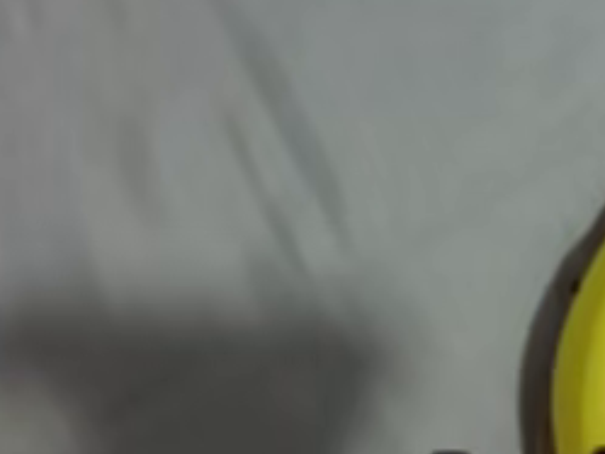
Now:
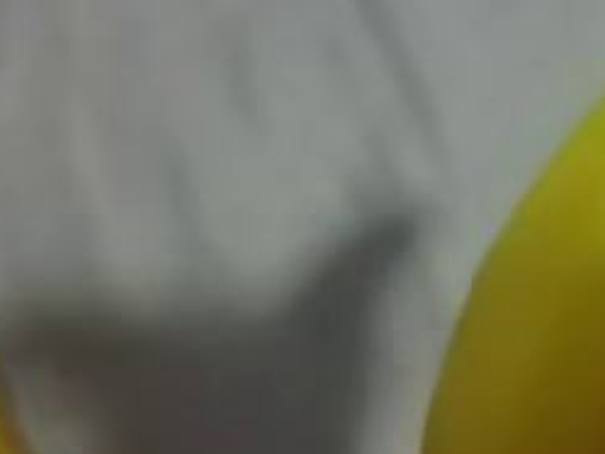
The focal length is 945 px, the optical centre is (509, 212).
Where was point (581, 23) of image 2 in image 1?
[485, 68]
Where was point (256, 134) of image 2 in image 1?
[152, 216]
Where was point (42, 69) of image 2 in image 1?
out of view
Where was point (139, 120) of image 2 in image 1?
[33, 208]
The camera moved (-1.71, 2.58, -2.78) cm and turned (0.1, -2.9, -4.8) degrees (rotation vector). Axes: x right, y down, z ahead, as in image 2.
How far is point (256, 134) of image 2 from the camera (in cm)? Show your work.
Match in image 1: (152, 216)
Lens distortion: too large to triangulate
Estimated depth ~ 41.6 cm
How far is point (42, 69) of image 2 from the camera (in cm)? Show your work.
Match in image 1: out of view, so can't triangulate
Estimated depth ~ 43.3 cm
